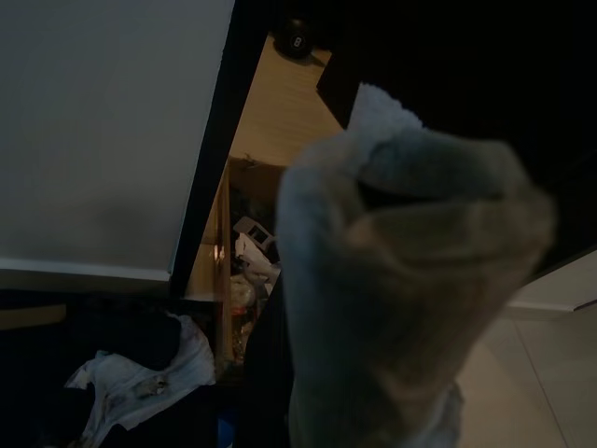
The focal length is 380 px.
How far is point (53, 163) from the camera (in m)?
0.432
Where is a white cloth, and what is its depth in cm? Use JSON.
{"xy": [133, 392], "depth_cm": 62.5}
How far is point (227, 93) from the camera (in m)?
0.353
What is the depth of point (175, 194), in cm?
50.3
